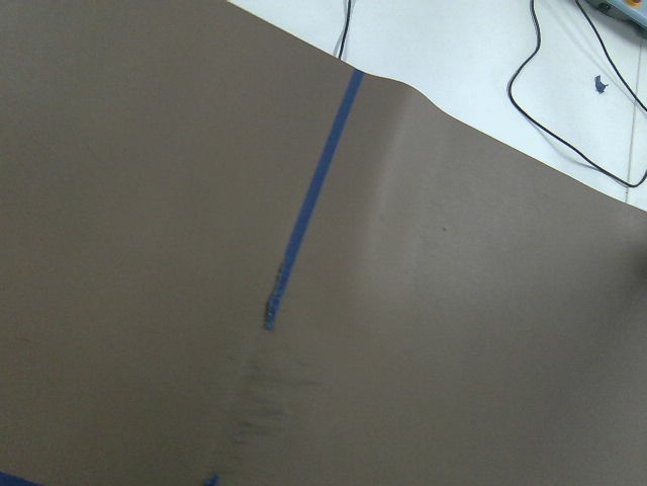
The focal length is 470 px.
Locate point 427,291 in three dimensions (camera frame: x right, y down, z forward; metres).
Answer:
(0.088, 0.039, 0.400)

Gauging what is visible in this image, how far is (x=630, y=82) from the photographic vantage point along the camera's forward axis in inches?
27.91

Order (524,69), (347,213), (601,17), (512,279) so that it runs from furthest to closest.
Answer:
(601,17), (524,69), (512,279), (347,213)

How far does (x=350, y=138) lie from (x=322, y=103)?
40mm

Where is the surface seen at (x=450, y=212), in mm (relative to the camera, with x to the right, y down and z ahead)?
(115, -31, 429)

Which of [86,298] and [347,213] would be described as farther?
[347,213]

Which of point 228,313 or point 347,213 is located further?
point 347,213

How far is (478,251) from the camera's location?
42.6 cm

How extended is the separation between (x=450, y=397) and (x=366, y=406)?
7.2 centimetres

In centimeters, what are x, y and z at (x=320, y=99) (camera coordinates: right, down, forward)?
(-0.3, -13.2, 42.6)

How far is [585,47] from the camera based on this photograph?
0.70 m

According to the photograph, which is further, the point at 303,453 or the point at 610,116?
the point at 610,116

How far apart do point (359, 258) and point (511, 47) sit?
1.511 ft

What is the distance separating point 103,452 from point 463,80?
57.4 centimetres

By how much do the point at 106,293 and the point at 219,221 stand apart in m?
0.10

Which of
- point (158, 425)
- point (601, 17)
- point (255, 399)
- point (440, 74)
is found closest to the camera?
point (158, 425)

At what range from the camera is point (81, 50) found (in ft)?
1.24

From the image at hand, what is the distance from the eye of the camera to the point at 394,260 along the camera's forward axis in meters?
0.40

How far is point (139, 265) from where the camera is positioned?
343 millimetres

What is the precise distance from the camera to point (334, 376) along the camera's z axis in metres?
0.36

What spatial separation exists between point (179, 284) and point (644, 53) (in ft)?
2.63

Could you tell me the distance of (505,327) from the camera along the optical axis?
1.349 feet

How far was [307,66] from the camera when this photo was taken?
0.43m
